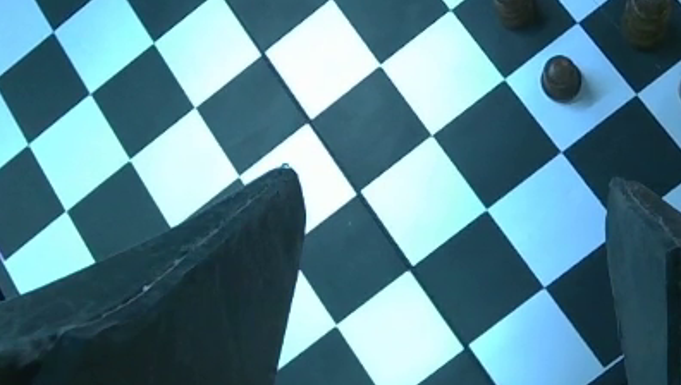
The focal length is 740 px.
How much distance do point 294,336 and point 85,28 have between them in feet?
0.535

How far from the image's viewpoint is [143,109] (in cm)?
32.9

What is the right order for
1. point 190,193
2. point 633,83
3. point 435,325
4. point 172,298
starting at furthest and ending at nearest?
point 190,193 > point 435,325 > point 633,83 > point 172,298

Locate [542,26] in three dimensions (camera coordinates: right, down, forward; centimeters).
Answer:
(7.7, -6.3, 27.1)

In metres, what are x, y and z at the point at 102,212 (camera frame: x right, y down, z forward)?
(-0.096, 0.007, 0.333)

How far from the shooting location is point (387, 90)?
29.2cm

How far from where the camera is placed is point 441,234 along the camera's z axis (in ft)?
0.926

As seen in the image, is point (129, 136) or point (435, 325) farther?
point (129, 136)

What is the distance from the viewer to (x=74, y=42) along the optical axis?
34.2 cm

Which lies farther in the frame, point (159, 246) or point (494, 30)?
point (494, 30)

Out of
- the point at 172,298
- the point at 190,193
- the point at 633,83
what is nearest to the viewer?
the point at 172,298

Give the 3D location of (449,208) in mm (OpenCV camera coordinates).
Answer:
(42, 6, 281)

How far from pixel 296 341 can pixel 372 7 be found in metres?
0.134

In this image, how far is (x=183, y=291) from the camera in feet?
0.325

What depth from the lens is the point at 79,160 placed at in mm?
338

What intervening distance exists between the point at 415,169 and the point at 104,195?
134 mm

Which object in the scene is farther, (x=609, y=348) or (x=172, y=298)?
(x=609, y=348)

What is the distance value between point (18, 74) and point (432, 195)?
195 millimetres

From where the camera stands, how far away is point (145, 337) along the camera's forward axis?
8.9 centimetres

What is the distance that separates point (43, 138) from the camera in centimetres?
34.5

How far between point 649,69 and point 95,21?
0.236m

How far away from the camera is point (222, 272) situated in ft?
0.367

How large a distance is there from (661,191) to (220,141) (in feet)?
0.576
